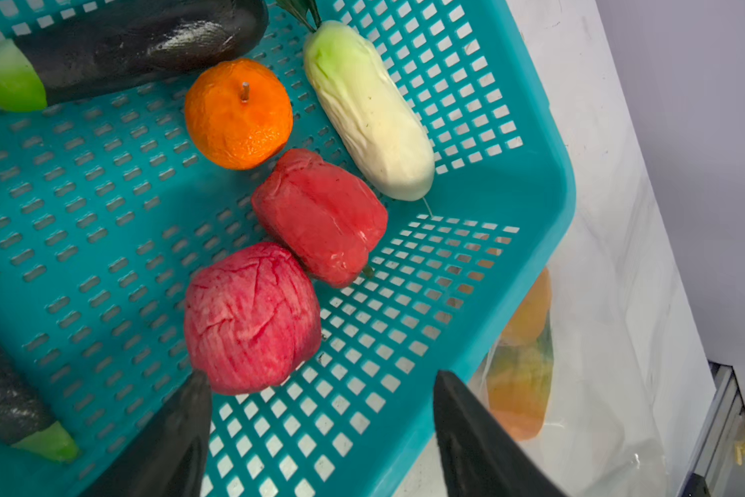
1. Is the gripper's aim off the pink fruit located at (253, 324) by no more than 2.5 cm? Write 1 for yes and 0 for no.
0
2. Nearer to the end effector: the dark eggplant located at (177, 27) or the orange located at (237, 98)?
the orange
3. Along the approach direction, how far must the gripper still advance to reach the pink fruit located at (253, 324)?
4.9 cm
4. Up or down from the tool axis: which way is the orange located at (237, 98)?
up
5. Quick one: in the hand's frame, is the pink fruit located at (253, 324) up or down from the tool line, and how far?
2.5 cm down
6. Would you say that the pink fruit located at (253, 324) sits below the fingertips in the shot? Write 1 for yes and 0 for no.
0
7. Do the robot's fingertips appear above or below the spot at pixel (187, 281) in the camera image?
below
